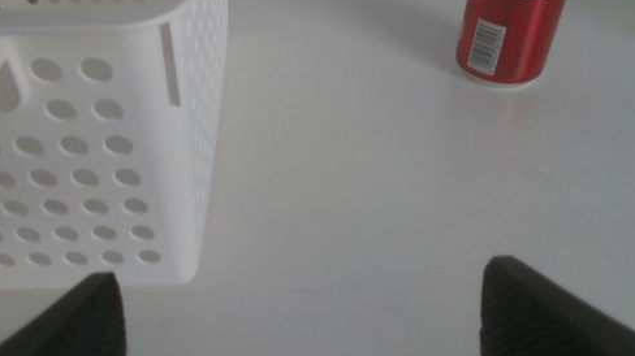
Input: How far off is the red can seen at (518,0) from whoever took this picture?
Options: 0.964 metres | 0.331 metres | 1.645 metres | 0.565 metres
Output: 0.331 metres
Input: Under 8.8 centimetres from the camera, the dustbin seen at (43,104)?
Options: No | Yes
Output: No
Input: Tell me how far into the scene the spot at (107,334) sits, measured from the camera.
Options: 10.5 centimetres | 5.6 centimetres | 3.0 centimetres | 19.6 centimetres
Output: 10.5 centimetres
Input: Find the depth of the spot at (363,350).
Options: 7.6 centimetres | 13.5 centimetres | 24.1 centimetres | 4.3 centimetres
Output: 24.1 centimetres
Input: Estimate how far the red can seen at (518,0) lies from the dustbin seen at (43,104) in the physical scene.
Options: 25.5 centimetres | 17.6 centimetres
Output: 25.5 centimetres
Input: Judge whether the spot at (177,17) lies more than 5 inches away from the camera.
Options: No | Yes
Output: Yes
